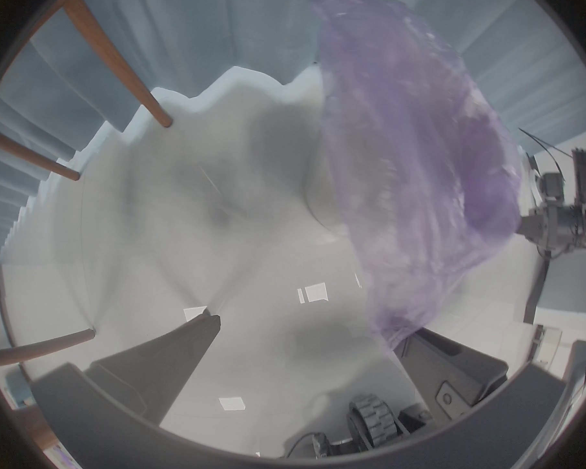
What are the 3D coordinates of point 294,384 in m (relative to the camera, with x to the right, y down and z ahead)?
(0.002, 0.306, 0.269)

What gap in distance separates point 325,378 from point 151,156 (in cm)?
59.8

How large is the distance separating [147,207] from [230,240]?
19.7 centimetres

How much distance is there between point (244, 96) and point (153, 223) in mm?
338

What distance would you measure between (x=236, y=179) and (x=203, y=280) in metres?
0.19

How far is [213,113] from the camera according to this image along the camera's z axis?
297 mm

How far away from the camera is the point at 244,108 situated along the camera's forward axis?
1.001 ft

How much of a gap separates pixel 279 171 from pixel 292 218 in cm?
9.3

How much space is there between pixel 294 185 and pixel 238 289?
214 millimetres

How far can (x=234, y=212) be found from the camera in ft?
0.94

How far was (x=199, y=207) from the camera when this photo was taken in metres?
0.28

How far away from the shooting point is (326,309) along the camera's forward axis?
0.951ft

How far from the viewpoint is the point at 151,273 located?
26.2 cm

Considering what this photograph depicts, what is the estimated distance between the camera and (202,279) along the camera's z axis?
0.895 ft

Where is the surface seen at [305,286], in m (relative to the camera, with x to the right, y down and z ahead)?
(0.022, 0.092, 0.290)

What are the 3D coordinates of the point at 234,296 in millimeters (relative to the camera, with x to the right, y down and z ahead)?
(-103, 110, 277)

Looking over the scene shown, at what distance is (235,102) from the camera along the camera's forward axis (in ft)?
1.00

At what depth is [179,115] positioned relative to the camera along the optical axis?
0.29 m
